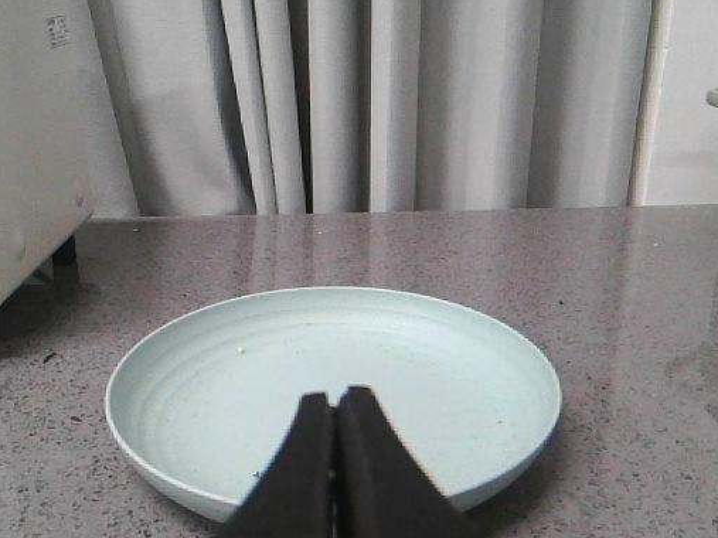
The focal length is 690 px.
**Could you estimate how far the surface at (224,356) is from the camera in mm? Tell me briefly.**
Its depth is about 371 mm.

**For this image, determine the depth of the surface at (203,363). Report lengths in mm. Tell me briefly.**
The camera is 361 mm from the surface at (203,363).

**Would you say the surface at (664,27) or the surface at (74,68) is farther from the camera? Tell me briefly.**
The surface at (664,27) is the more distant one.

